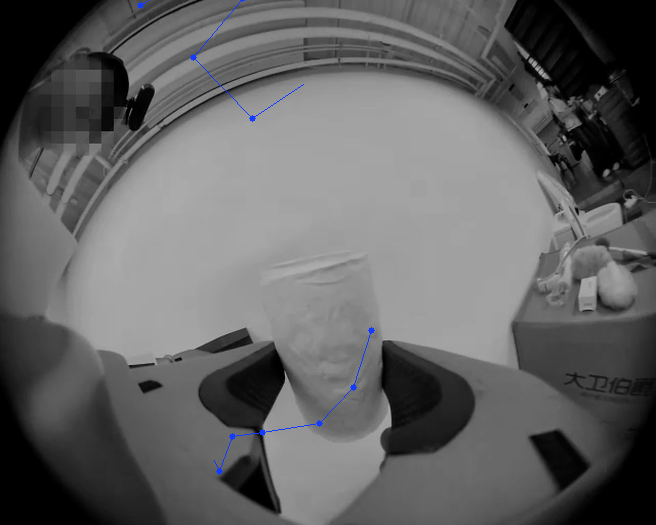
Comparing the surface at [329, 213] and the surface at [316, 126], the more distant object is the surface at [316, 126].
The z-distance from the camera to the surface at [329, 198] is 405 millimetres.
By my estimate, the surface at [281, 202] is 397 millimetres from the camera.
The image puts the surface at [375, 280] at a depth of 359 millimetres.
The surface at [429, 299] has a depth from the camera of 355 millimetres.
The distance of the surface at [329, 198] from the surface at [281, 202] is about 132 millimetres.
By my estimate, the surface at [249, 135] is 476 millimetres from the camera.
